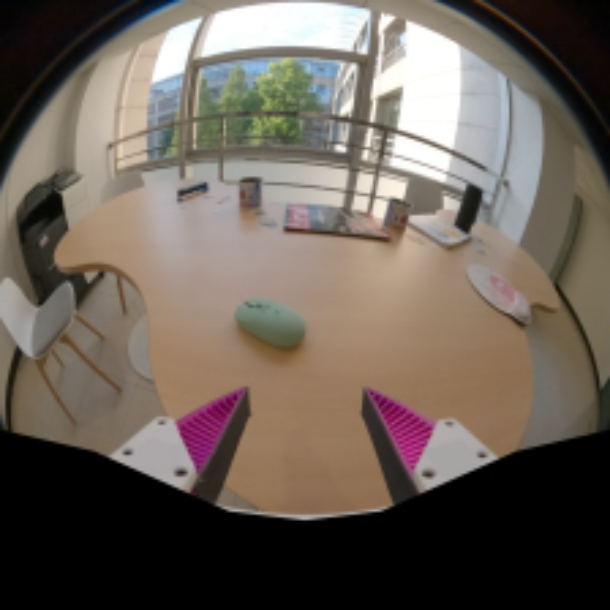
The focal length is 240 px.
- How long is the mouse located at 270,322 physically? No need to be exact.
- Approx. 101 mm
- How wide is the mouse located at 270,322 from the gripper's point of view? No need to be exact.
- Approx. 54 mm
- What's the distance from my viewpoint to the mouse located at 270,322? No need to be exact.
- Approx. 300 mm
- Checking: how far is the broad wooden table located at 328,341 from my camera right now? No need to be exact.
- Approx. 318 mm
